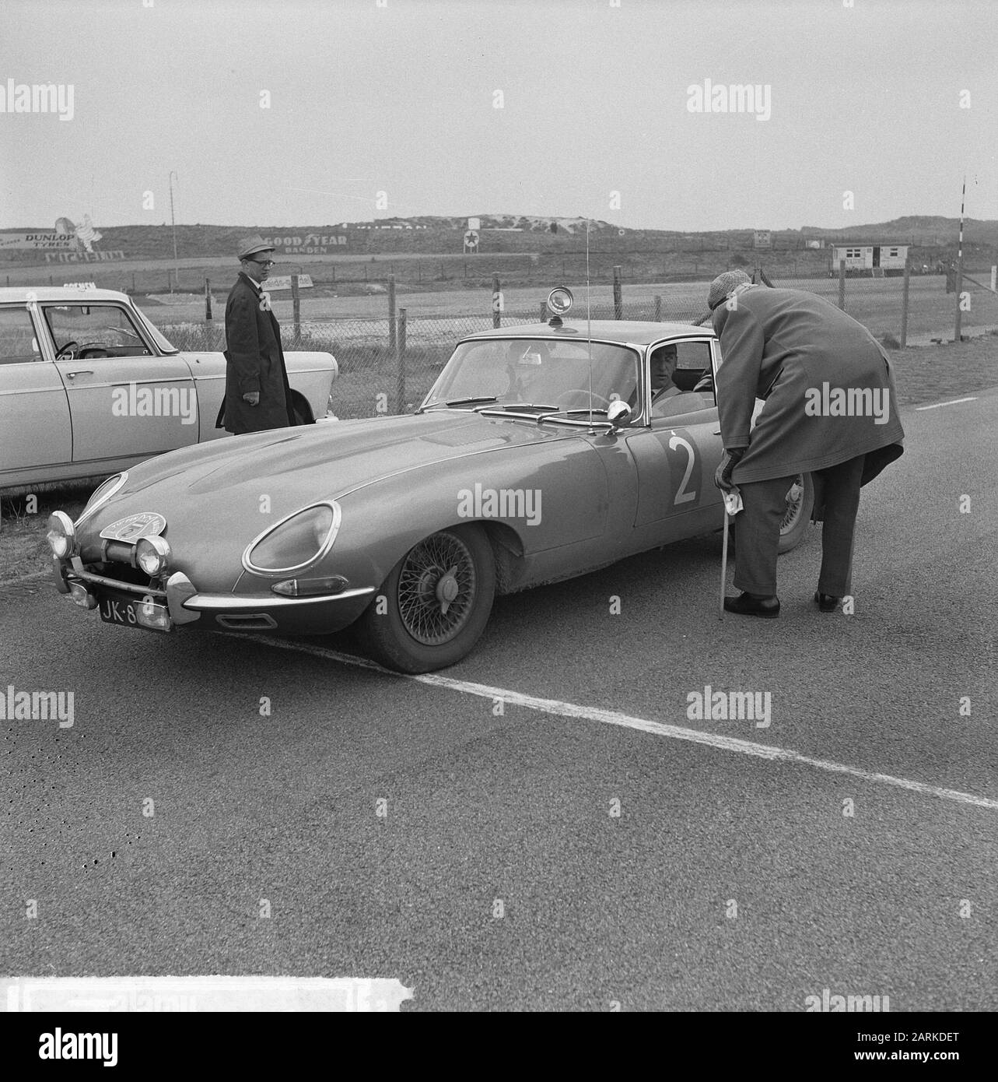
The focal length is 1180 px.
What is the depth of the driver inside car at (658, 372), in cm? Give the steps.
Edges: (653, 351), (653, 404)
Actual size: about 27.4 cm
Apparent size = 404 - 351 = 53 px
Depth = focal length * actual size / apparent size = 1180 * 27.4 / 53 = 610.0 cm
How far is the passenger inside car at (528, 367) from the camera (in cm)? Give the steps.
Edges: (527, 339), (525, 403)
Actual size: about 32.6 cm
Apparent size = sqrt((527 - 525)^2 + (403 - 339)^2) = 64 px
Depth = focal length * actual size / apparent size = 1180 * 32.6 / 64 = 601.1 cm
